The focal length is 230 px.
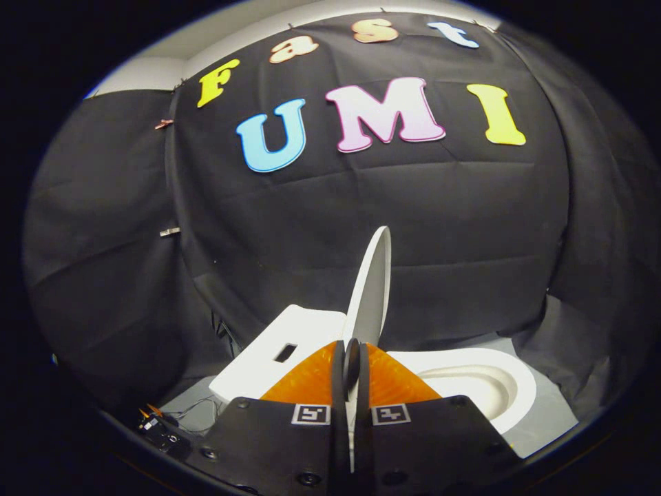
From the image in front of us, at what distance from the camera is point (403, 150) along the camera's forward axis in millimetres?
604

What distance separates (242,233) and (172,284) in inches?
20.49

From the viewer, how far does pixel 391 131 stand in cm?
59.3

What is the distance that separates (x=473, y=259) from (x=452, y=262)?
7.5 cm

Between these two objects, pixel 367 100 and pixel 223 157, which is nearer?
pixel 367 100

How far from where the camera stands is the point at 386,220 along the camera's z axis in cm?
69.4

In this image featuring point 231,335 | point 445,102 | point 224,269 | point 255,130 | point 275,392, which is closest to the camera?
point 275,392

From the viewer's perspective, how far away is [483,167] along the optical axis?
0.538m

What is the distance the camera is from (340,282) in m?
0.835

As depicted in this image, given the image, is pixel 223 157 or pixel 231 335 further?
pixel 231 335

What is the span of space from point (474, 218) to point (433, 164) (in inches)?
9.27

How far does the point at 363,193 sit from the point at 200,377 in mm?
1413

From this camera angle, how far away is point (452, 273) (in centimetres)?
68.4

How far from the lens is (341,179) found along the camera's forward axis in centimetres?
69.6

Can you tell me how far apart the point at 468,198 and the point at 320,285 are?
0.642 meters

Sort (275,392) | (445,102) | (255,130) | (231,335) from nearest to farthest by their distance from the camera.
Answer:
(275,392)
(445,102)
(255,130)
(231,335)

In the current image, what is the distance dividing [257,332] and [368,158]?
3.639ft

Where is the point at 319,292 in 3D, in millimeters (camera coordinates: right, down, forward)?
(-45, 202, 883)

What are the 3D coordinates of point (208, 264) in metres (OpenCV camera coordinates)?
(-0.631, 0.091, 1.037)

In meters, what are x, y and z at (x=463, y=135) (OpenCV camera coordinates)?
(0.397, -0.410, 0.525)

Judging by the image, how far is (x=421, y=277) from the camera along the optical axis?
724 millimetres

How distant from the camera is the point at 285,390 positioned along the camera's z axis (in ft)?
0.269

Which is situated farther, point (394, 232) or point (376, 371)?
point (394, 232)
